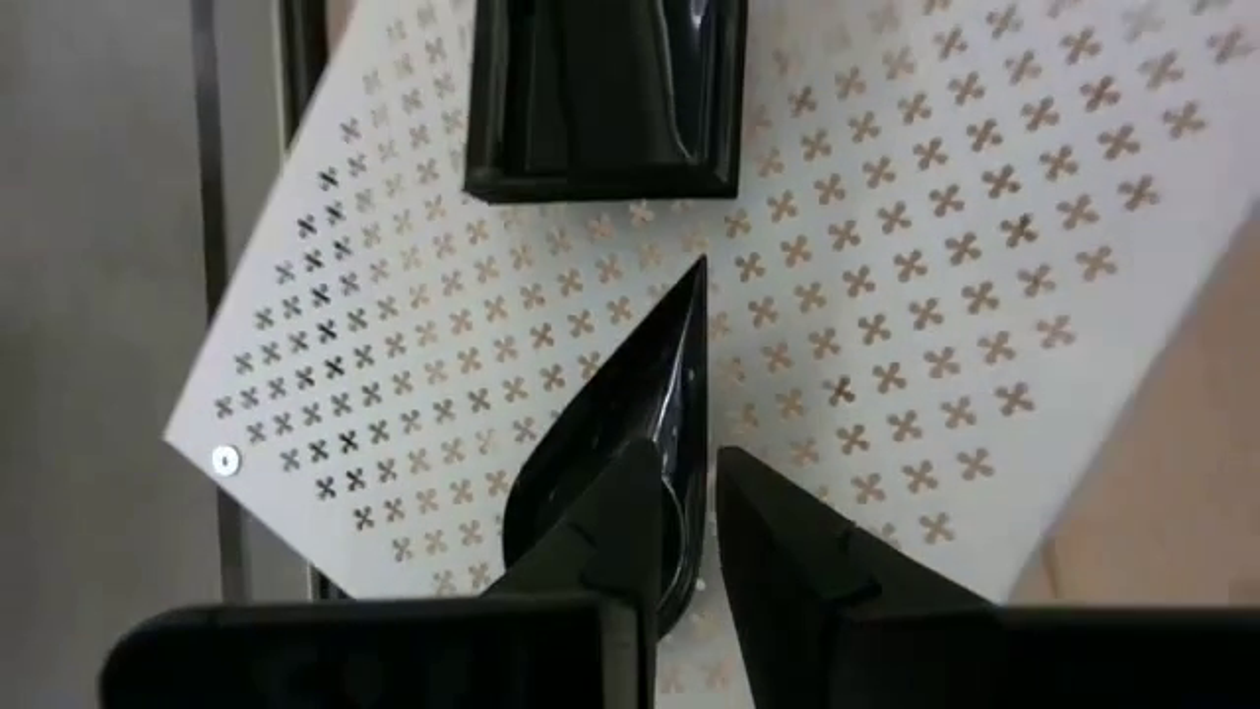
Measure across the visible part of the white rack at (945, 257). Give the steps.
Real size ≈ 25.6 cm
Edges: (231, 301), (1192, 301)
Size in pixels = 1192 - 231 = 961 px
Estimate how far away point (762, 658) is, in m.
0.079
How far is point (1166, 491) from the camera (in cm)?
25.3
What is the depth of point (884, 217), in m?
0.146
